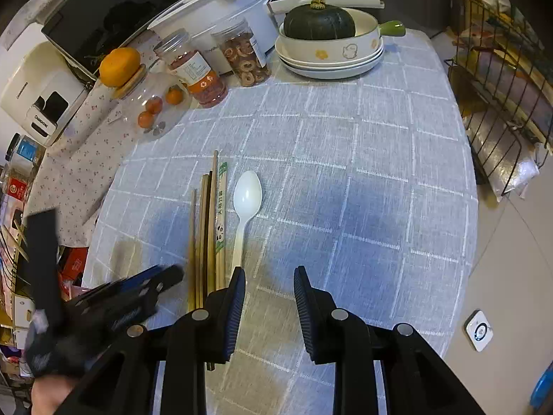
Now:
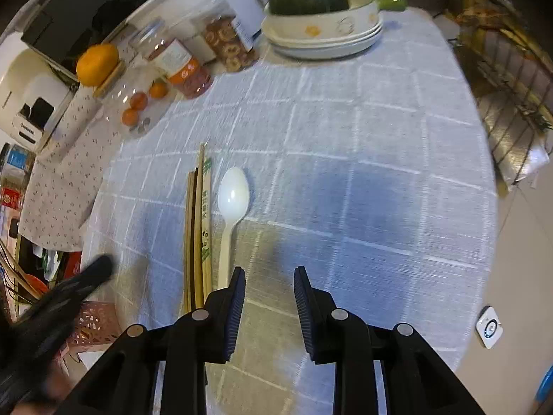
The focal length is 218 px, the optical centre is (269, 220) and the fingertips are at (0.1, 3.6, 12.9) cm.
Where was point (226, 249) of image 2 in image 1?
[239, 241]
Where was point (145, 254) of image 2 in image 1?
[159, 247]
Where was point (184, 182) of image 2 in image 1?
[199, 182]
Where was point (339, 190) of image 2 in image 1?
[339, 194]
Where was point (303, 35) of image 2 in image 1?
[313, 58]
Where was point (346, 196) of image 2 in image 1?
[344, 199]
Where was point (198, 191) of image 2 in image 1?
[213, 191]
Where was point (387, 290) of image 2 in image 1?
[379, 278]
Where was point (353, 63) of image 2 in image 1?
[355, 84]
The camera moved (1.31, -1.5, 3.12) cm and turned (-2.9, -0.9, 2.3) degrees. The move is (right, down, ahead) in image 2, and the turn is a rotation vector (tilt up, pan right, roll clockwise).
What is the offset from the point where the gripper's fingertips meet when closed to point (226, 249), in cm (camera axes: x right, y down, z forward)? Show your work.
In image 1: (239, 241)
Lens distortion: small
Without the rotation = (239, 241) rotated by (2.9, 0.9, -2.3) degrees = (243, 231)
Parallax in y = 231 - 249 = -18 px
Pixels from centre = 231 - 220 = 11 px
Depth = (focal length * move down - pixels from centre * move ahead) / parallax = (218 * (-1.5) - 11 * 3.12) / (-18) = (-327 - 34.32) / (-18) = -361.32 / (-18) = 20.1 cm
Right of the camera = (x - centre x) * depth / focal length = (226 - 269) * 20.1 / 218 = -4.0 cm
Down from the camera = (y - centre y) * depth / focal length = (249 - 220) * 20.1 / 218 = 2.7 cm
From the fingertips = (right, down, depth) - fingertips = (-4.0, 2.7, 20.1) - (0.1, 3.6, 12.9) = (-4.1, -0.9, 7.2) cm
Between the fingers? no
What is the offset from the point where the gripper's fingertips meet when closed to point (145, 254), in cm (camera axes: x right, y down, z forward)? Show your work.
In image 1: (159, 247)
Lens distortion: too large to triangulate
Depth ≈ 25.0 cm
Right of the camera ≈ -16.1 cm
Down from the camera ≈ 4.5 cm
From the fingertips = (right, down, depth) - fingertips = (-16.1, 4.5, 25.0) - (0.1, 3.6, 12.9) = (-16.2, 0.9, 12.1) cm
Between the fingers? no
